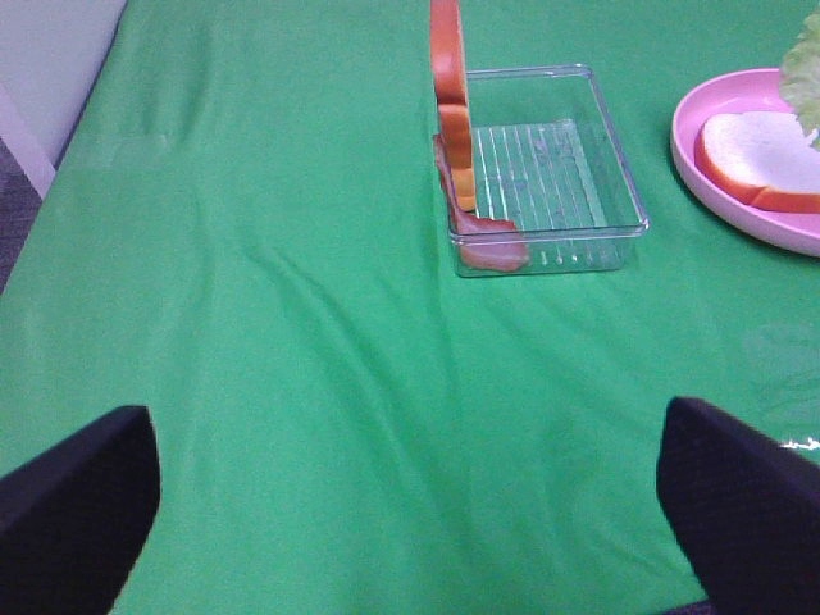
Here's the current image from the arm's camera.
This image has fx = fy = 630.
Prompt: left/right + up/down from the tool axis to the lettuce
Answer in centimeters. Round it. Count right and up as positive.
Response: [25, 6]

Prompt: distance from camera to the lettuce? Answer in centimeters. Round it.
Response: 40

